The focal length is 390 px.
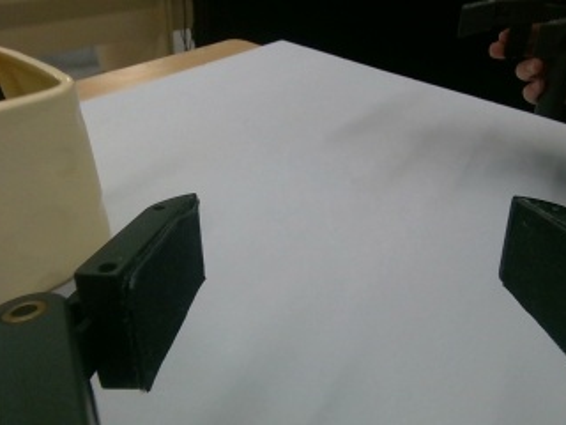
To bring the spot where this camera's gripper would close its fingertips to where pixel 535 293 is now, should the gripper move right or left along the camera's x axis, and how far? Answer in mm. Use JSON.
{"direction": "right", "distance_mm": 39}

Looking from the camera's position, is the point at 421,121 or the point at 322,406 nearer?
the point at 322,406

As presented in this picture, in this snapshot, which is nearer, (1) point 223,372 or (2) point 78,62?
(1) point 223,372

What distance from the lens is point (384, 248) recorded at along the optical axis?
282 millimetres

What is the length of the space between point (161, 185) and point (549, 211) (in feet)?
0.94

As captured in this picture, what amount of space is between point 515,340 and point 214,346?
0.18 metres

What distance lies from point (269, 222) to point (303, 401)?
0.14 metres

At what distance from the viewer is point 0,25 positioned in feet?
4.44

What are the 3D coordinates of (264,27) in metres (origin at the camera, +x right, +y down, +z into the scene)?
(-0.061, -0.627, 1.307)

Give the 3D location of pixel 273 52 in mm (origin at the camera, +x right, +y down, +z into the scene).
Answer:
(-14, -253, 608)

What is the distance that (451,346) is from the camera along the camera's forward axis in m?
0.22

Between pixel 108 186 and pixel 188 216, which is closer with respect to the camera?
pixel 188 216

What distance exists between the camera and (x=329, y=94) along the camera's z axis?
49.8 cm

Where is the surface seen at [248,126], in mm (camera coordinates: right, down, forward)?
(-36, -91, 412)

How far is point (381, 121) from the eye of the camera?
1.476 ft

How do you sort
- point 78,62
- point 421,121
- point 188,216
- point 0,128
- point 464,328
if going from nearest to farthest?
point 188,216 → point 0,128 → point 464,328 → point 421,121 → point 78,62

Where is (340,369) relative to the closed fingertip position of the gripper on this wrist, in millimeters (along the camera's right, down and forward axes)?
(13, 83, 95)

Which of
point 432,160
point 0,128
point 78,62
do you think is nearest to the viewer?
point 0,128

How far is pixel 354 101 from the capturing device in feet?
1.60

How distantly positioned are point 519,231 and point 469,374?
0.506 feet

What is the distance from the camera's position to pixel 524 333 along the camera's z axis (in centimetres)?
23.0

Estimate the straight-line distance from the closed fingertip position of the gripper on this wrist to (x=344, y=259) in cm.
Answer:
16.5

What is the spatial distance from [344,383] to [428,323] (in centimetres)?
7.0

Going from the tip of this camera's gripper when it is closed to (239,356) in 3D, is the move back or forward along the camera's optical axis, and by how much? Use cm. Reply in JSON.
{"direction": "forward", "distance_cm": 9.7}

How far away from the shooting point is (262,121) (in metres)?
0.42

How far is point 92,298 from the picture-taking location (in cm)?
6.8

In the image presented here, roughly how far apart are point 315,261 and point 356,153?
0.16 metres
